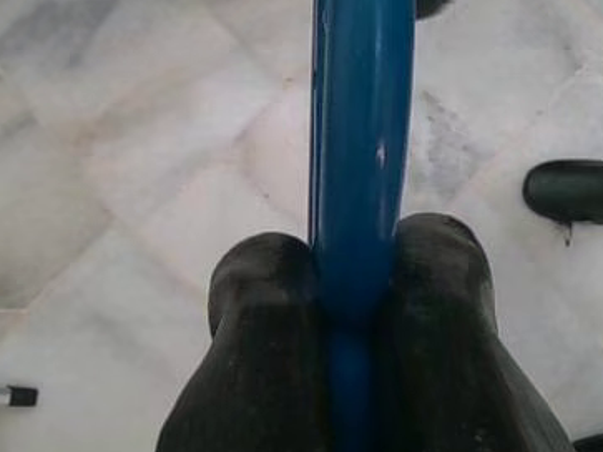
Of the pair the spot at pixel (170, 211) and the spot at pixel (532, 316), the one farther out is the spot at pixel (170, 211).
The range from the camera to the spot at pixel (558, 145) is 74.4 cm.
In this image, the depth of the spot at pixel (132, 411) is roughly 78.8 cm.
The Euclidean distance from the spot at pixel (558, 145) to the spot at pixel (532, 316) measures 19.2 cm.
